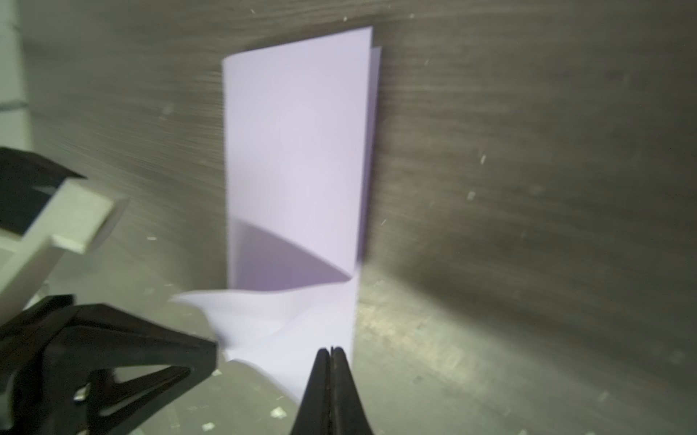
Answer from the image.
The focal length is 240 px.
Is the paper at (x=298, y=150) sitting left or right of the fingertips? left
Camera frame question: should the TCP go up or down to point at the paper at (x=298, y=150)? up
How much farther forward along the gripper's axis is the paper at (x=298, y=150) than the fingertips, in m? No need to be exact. 0.08
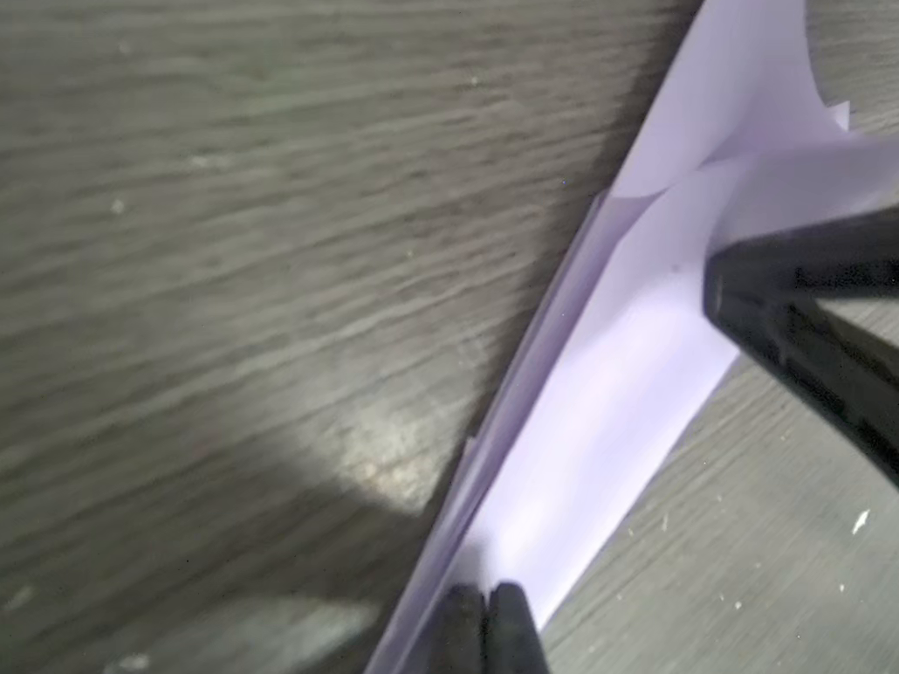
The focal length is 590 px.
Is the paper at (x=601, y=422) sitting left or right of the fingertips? right
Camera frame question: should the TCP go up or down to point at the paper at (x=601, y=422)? up
